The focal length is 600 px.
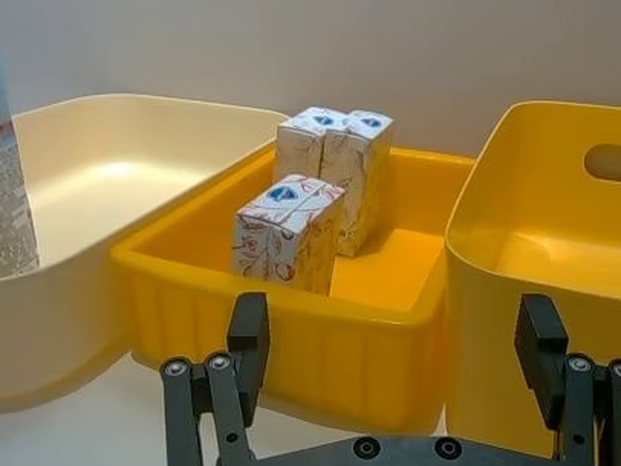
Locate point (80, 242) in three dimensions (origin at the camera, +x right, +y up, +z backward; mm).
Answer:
(-185, -7, -502)

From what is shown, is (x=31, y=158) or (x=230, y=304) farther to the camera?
(x=31, y=158)

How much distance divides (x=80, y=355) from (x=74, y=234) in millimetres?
198

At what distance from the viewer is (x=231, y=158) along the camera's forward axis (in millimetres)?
603

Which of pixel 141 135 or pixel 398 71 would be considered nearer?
pixel 398 71

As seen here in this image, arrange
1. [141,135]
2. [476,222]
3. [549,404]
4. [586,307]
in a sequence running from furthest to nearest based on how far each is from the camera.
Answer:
[141,135] → [476,222] → [586,307] → [549,404]

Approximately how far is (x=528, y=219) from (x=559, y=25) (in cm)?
15.8

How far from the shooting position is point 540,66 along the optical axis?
453 millimetres

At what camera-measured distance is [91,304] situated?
33.8cm

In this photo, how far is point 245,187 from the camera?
1.453 feet

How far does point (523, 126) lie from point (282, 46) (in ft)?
0.749

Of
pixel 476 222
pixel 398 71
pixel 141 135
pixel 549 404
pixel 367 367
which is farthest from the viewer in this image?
pixel 141 135

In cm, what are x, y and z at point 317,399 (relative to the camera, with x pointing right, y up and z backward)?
(0.4, -8.7, -32.2)

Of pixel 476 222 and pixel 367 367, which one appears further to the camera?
pixel 476 222

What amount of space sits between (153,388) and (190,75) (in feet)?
1.153

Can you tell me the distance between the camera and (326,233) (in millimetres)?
324

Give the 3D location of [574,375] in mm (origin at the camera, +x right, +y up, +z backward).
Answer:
(64, -35, -144)

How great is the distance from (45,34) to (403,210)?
43.9cm

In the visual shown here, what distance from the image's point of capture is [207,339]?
327 millimetres

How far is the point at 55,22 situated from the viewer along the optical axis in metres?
0.641

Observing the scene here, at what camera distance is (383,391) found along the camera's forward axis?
299mm

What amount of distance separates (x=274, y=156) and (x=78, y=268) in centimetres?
19.9

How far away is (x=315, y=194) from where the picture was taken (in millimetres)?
321
